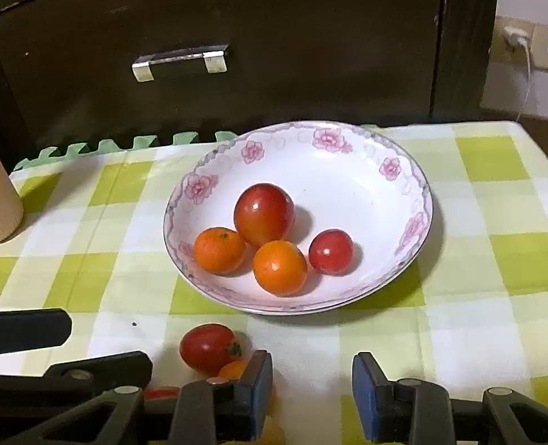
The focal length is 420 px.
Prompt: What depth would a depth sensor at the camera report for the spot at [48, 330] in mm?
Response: ~174 millimeters

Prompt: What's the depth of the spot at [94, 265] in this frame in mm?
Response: ~312 millimeters

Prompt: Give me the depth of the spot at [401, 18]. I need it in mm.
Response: ~310 millimeters

